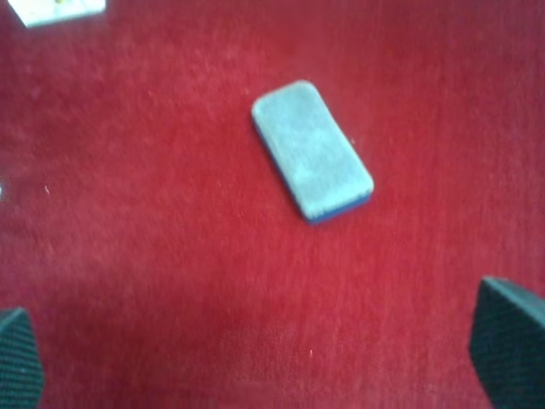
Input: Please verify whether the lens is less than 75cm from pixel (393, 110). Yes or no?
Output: yes
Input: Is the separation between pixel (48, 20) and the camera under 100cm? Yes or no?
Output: yes
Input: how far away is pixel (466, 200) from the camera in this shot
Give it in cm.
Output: 37.5cm
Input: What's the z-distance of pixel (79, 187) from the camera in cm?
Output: 40.4cm
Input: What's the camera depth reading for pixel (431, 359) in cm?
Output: 33.0cm
